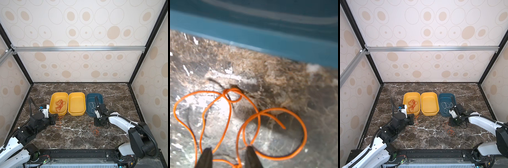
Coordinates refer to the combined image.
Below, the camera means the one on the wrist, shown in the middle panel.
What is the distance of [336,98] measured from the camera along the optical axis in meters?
0.106

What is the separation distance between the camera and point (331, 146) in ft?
0.383

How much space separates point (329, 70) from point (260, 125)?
0.064 meters

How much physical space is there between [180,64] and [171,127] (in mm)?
69

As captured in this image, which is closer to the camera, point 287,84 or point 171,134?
point 287,84

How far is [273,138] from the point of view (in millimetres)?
122

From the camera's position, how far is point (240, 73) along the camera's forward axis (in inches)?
4.31

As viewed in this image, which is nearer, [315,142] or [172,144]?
[315,142]

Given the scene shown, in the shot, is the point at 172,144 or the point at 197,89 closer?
the point at 197,89

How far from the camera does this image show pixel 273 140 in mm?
123

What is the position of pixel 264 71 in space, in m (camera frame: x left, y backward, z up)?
(-0.007, -0.107, 0.009)

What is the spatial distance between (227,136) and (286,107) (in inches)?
2.36

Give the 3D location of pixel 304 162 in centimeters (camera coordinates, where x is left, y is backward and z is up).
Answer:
(-4.0, -12.4, -6.0)

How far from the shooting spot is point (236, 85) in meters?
0.113

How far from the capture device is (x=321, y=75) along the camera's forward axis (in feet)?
0.338

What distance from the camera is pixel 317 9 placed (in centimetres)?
8.7
